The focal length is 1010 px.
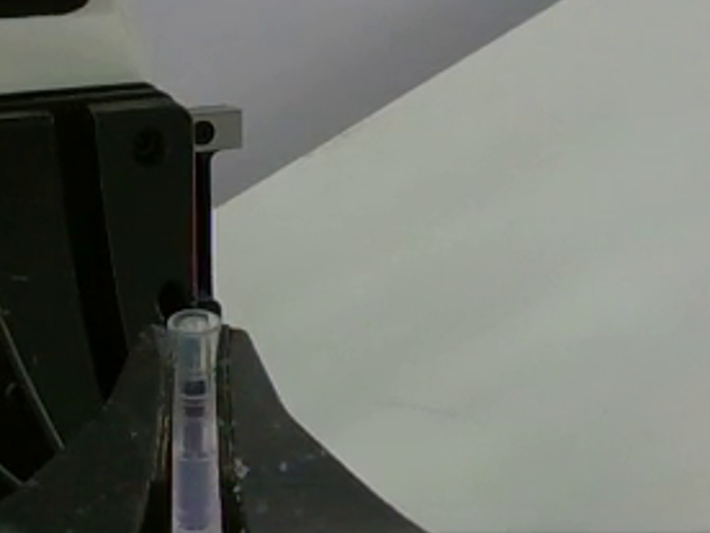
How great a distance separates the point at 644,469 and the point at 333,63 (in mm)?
426

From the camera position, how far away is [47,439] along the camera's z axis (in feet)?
0.637

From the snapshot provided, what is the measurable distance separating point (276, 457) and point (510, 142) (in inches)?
21.53

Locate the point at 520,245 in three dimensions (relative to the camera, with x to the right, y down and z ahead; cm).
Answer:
(8.8, -1.2, 55.9)

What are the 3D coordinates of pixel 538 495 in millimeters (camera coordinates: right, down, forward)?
(76, 96, 443)

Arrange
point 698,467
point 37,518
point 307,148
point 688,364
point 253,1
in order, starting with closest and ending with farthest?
point 37,518
point 698,467
point 688,364
point 253,1
point 307,148

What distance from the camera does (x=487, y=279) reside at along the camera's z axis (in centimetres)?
55.0

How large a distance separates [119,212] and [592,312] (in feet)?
1.127

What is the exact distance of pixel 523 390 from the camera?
1.597ft

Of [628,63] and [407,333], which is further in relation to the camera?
[628,63]

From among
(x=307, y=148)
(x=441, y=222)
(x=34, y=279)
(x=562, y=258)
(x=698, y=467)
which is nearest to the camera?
(x=34, y=279)

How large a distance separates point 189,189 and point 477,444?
0.297 metres

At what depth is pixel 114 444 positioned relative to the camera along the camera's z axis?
98mm

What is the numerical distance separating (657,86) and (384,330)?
0.217 metres

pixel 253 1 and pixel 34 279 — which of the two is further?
pixel 253 1

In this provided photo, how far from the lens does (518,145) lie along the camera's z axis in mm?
622

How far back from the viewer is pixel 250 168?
79.1cm

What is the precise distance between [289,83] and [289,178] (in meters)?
0.093

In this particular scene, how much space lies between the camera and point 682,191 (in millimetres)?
536

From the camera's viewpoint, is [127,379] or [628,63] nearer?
[127,379]

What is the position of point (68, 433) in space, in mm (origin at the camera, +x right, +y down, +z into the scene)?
(-54, 32, 188)

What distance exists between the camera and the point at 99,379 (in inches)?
7.69

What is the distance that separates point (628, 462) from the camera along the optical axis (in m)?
0.437
